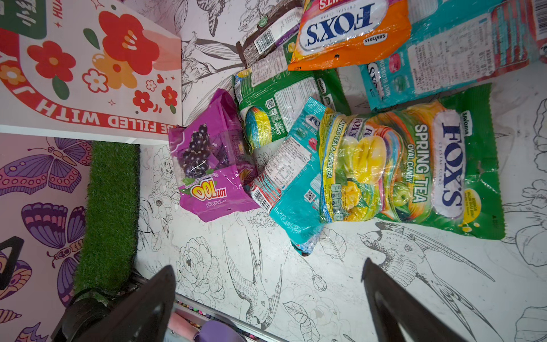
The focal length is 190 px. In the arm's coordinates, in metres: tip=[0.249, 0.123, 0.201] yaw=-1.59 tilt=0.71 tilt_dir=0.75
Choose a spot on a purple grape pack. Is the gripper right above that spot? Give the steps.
Purple grape pack: pixel (213, 168)
Spot straight below the gripper: (333, 215)
Error right in the picture ≈ -0.163 m
Error up in the picture ≈ 0.054 m
Picture right, in the arm's axes = (cos(yaw), sin(yaw)) = (cos(-1.59), sin(-1.59)) = (-0.019, -1.000)
Picture up, in the arm's axes = (-sin(yaw), cos(yaw)) = (1.000, -0.019)
Move = error right × picture right + error up × picture up = -0.163 × (-0.019, -1.000) + 0.054 × (1.000, -0.019) = (0.057, 0.162) m
Target = tip + move = (0.249, 0.123) + (0.057, 0.162) = (0.306, 0.285) m
Distance to move = √(0.057² + 0.162²) = 0.172 m
Lined up (within 0.02 m)? 0.172 ≥ 0.02, so no
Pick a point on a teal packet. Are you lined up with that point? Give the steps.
Teal packet: pixel (285, 188)
Spot straight below the gripper: (333, 215)
Error right in the picture ≈ -0.061 m
Error up in the picture ≈ 0.028 m
Picture right, in the arm's axes = (cos(yaw), sin(yaw)) = (cos(-1.59), sin(-1.59)) = (-0.019, -1.000)
Picture up, in the arm's axes = (-sin(yaw), cos(yaw)) = (1.000, -0.019)
Move = error right × picture right + error up × picture up = -0.061 × (-0.019, -1.000) + 0.028 × (1.000, -0.019) = (0.029, 0.060) m
Target = tip + move = (0.249, 0.123) + (0.029, 0.060) = (0.278, 0.183) m
Distance to move = √(0.029² + 0.060²) = 0.067 m
Lined up (within 0.02 m)? 0.067 ≥ 0.02, so no
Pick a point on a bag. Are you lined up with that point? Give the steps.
Bag: pixel (352, 32)
Spot straight below the gripper: (333, 215)
Error right in the picture ≈ 0.024 m
Error up in the picture ≈ 0.190 m
Picture right, in the arm's axes = (cos(yaw), sin(yaw)) = (cos(-1.59), sin(-1.59)) = (-0.019, -1.000)
Picture up, in the arm's axes = (-sin(yaw), cos(yaw)) = (1.000, -0.019)
Move = error right × picture right + error up × picture up = 0.024 × (-0.019, -1.000) + 0.190 × (1.000, -0.019) = (0.190, -0.028) m
Target = tip + move = (0.249, 0.123) + (0.190, -0.028) = (0.439, 0.095) m
Distance to move = √(0.190² + (-0.028)²) = 0.192 m
Lined up (within 0.02 m)? 0.192 ≥ 0.02, so no
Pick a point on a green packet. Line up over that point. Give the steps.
Green packet: pixel (409, 164)
Spot straight below the gripper: (333, 215)
Error right in the picture ≈ 0.074 m
Error up in the picture ≈ 0.054 m
Picture right, in the arm's axes = (cos(yaw), sin(yaw)) = (cos(-1.59), sin(-1.59)) = (-0.019, -1.000)
Picture up, in the arm's axes = (-sin(yaw), cos(yaw)) = (1.000, -0.019)
Move = error right × picture right + error up × picture up = 0.074 × (-0.019, -1.000) + 0.054 × (1.000, -0.019) = (0.053, -0.075) m
Target = tip + move = (0.249, 0.123) + (0.053, -0.075) = (0.302, 0.048) m
Distance to move = √(0.053² + (-0.075)²) = 0.092 m
Lined up already (within 0.02 m)? 0.092 ≥ 0.02, so no
